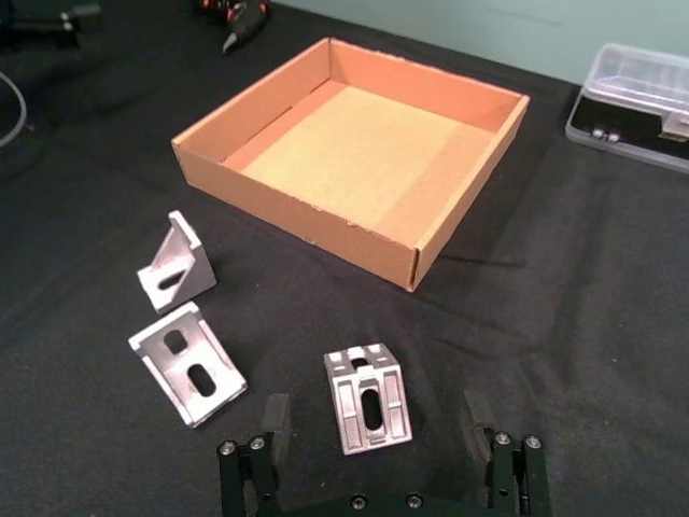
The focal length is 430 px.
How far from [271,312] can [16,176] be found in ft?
0.838

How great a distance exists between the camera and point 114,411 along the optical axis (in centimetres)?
22.2

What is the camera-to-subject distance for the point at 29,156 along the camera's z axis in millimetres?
357

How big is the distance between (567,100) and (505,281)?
0.824ft

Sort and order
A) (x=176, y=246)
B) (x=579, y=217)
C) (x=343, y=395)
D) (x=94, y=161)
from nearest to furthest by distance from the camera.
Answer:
1. (x=343, y=395)
2. (x=176, y=246)
3. (x=579, y=217)
4. (x=94, y=161)

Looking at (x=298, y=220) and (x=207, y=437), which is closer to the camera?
(x=207, y=437)

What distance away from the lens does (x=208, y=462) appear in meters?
0.207

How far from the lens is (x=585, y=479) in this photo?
20.3cm

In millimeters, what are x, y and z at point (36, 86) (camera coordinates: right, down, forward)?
(-313, -176, 428)

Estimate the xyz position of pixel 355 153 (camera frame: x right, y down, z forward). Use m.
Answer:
(0.010, -0.090, 0.359)

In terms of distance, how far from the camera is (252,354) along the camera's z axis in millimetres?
243

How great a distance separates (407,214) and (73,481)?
25.1 cm

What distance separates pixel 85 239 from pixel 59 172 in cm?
8.8

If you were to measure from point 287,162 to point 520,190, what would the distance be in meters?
0.188

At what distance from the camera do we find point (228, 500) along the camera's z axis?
0.387ft

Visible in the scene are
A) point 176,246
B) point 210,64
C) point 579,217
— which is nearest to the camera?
point 176,246

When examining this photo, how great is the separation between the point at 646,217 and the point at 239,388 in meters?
0.314

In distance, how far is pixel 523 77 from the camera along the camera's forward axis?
44.5cm

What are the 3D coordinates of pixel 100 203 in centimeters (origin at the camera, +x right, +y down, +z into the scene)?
(-18.6, -4.3, 32.2)

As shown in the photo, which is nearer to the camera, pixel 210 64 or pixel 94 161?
pixel 94 161

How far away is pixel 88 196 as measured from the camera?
1.069ft

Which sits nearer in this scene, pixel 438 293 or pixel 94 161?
pixel 438 293

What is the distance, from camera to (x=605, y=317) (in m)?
0.260
